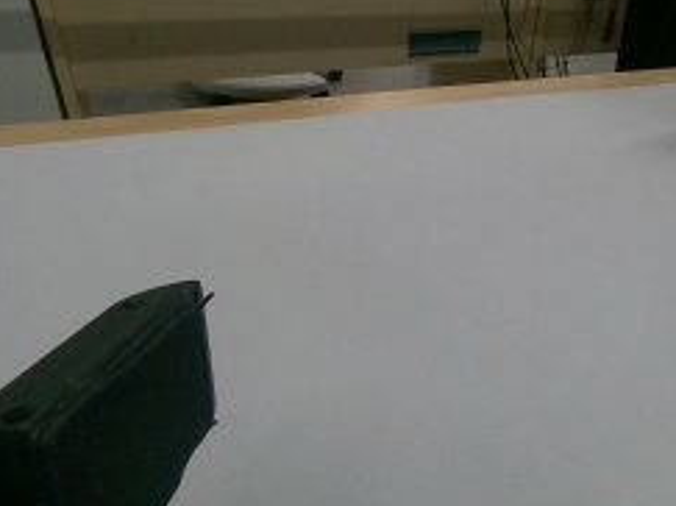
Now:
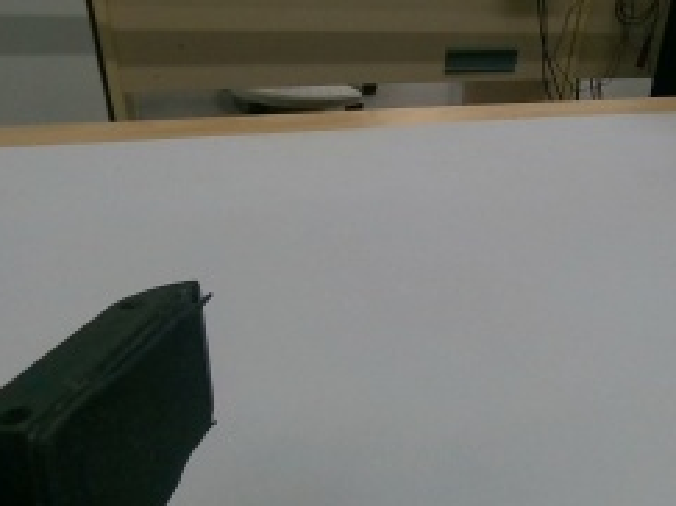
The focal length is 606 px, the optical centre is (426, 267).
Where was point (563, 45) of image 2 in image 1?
[526, 23]
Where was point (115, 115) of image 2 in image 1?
[68, 113]
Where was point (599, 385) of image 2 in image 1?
[547, 379]
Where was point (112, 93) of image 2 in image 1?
[64, 90]
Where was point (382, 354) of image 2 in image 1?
[318, 359]
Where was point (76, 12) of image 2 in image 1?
[18, 7]
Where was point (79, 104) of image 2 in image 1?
[28, 103]
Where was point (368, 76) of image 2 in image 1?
[332, 62]
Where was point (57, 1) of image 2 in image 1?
out of view
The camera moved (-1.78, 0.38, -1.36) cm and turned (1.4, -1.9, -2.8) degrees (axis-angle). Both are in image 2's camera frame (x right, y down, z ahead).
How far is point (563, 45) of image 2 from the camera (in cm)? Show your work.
Same point in image 1: (526, 23)
Lens distortion: small
With the camera's turn undone = (526, 23) rotated by (-1.4, 1.9, 2.8) degrees = (557, 44)
Parallax in x = 557 - 563 = -6 px, too small to triangulate
Estimated depth ≈ 166.6 cm
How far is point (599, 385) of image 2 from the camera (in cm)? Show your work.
Same point in image 1: (547, 379)
Lens distortion: small
With the camera's turn undone = (547, 379) rotated by (-1.4, 1.9, 2.8) degrees = (563, 402)
Parallax in x = 563 - 599 = -36 px
Pixels from centre = 563 - 426 = 137 px
Depth = (focal length * move right - pixels from centre * move ahead) / parallax = (606 * (-1.78) - 137 * (-1.36)) / (-36) = (-1078.68 - (-186.32)) / (-36) = -892.36 / (-36) = 24.8 cm
